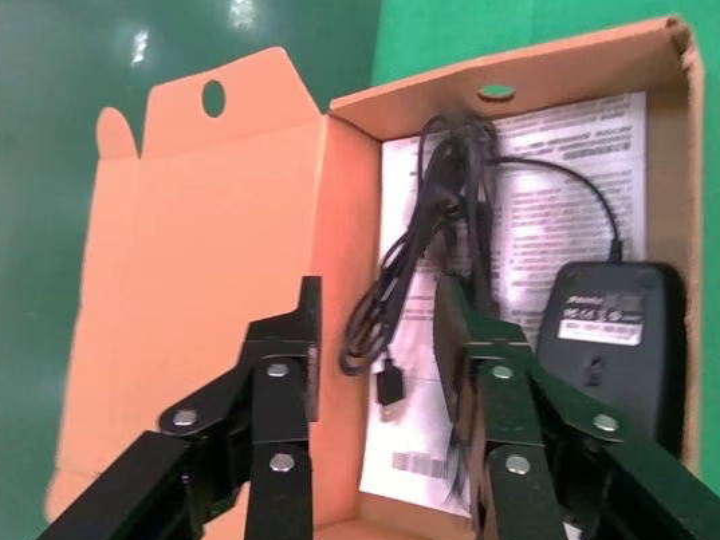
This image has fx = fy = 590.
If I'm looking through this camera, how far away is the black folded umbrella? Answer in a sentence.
This image doesn't seem to have a black folded umbrella in it.
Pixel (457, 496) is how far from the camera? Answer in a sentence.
Pixel (457, 496) is at a depth of 28.9 cm.
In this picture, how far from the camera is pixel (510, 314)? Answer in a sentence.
The depth at pixel (510, 314) is 28.0 cm.
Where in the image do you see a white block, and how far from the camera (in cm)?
This image doesn't seem to have a white block in it.
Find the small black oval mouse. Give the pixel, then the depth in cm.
(609, 338), 21.9 cm
